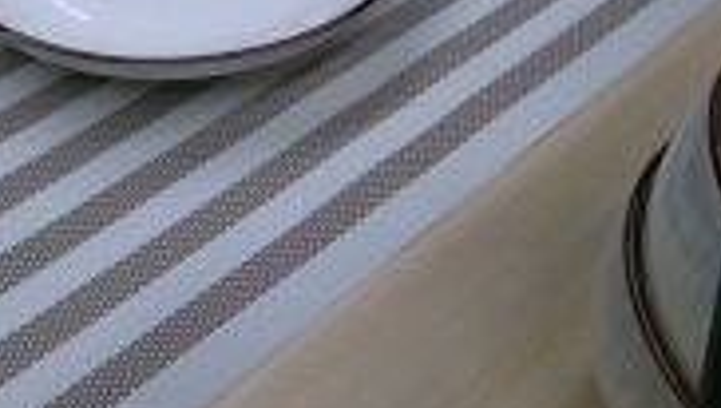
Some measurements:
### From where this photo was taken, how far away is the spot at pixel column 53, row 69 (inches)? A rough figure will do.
11

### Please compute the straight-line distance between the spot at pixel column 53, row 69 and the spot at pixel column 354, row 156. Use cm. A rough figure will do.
10

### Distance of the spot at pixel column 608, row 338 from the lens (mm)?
202

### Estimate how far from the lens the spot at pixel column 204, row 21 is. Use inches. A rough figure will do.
11

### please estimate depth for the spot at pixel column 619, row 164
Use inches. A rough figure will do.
11

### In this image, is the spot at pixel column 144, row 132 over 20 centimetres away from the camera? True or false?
True

